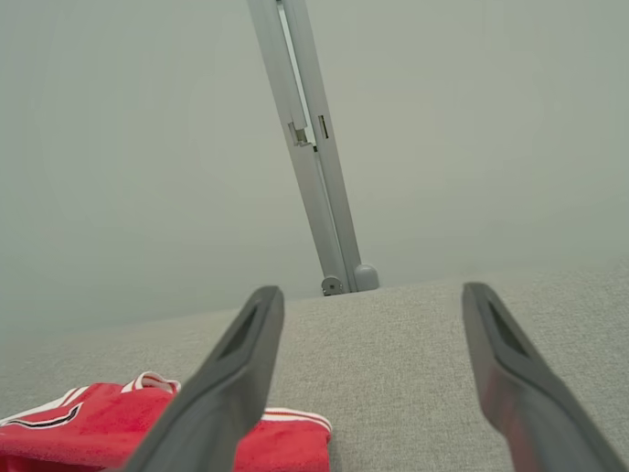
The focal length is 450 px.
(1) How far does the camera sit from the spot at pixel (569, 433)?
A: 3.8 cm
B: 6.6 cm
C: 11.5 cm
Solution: B
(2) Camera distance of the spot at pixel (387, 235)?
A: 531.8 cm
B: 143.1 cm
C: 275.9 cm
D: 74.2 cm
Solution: D
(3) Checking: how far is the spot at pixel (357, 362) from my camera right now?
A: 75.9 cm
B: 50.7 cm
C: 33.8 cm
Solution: C
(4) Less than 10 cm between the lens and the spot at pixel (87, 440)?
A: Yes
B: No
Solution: B
